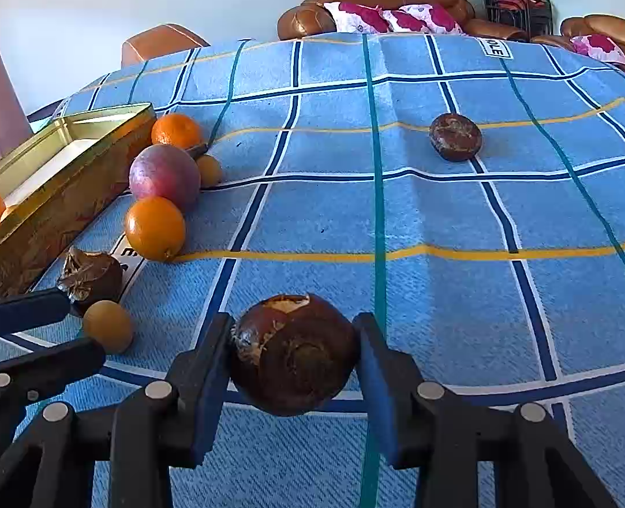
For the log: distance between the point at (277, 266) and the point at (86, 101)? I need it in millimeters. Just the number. 454
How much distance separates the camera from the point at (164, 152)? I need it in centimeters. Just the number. 21.2
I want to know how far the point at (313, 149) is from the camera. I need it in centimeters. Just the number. 27.5
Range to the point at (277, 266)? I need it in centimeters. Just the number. 18.5
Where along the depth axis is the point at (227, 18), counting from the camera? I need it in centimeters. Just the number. 214.9
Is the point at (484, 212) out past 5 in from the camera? yes
